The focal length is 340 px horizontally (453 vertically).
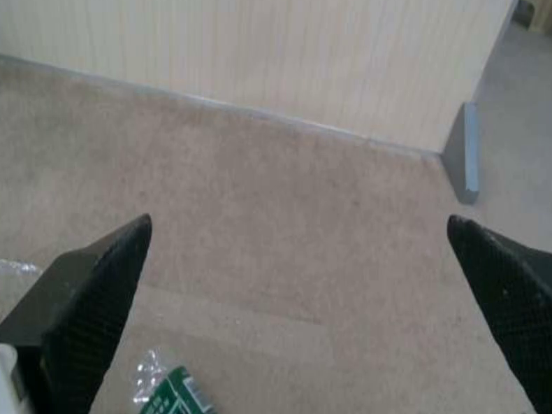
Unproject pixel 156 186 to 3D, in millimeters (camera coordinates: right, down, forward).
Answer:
(-202, -26, 578)

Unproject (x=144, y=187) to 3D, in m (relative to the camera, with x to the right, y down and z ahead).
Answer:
(-0.219, -0.025, 0.571)

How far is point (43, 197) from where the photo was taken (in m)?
0.514

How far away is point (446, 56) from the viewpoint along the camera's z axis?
2.379 ft

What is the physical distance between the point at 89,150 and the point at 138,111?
0.458ft

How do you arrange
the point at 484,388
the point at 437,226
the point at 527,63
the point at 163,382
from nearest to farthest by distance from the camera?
1. the point at 163,382
2. the point at 484,388
3. the point at 437,226
4. the point at 527,63

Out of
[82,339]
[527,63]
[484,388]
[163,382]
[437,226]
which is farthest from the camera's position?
[527,63]

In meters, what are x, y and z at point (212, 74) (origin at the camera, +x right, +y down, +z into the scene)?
(-0.140, -0.220, 0.763)

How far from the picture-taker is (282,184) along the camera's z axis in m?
0.644

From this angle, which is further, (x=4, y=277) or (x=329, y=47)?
(x=329, y=47)

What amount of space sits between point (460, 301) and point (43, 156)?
2.330ft

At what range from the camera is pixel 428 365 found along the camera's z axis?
1.506 ft

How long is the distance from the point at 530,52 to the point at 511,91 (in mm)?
626

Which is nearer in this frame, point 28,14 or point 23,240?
point 23,240

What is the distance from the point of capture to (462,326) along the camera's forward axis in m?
0.512

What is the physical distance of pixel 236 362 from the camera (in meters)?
0.404

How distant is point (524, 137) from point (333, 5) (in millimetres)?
729

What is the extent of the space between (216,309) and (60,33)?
23.81 inches

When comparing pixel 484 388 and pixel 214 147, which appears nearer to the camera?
pixel 484 388

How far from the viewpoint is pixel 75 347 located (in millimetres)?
76

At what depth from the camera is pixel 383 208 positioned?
66.0 centimetres

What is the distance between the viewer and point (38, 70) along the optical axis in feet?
2.425

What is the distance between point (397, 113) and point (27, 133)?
2.464 ft
